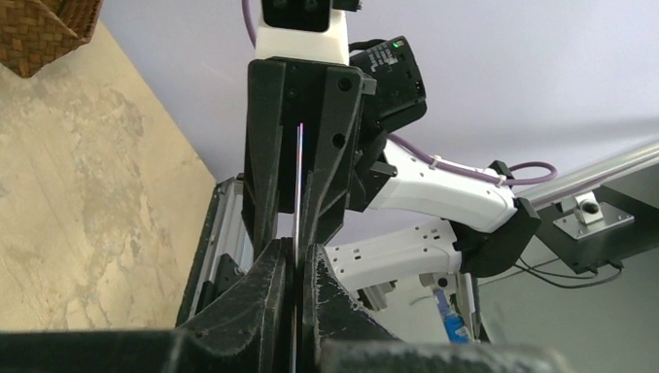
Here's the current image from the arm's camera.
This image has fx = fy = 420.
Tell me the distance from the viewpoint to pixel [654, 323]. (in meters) 2.665 meters.
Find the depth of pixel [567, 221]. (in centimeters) 89.4 centimeters.
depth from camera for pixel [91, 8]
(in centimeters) 46.5 centimeters.
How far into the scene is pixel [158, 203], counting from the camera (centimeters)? 56.4 centimeters.
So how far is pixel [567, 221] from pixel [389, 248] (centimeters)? 54.7 centimeters.
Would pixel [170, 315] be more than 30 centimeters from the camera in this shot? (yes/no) Yes.
